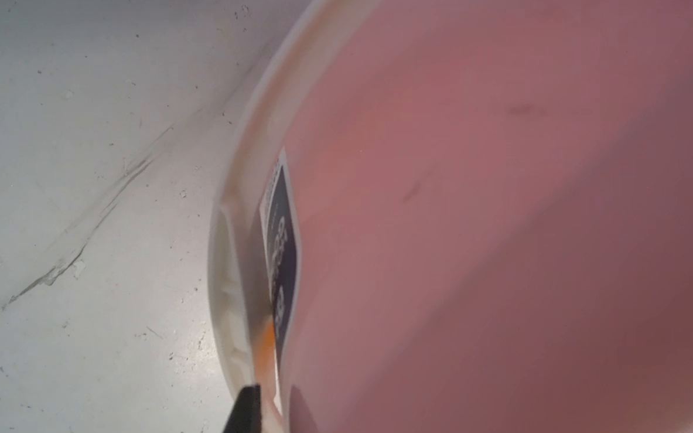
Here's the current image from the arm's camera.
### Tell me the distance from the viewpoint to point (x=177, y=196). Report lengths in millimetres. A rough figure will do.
236 millimetres.

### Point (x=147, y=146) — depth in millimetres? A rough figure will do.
224 millimetres.

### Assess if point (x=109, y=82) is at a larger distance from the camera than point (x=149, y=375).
No.

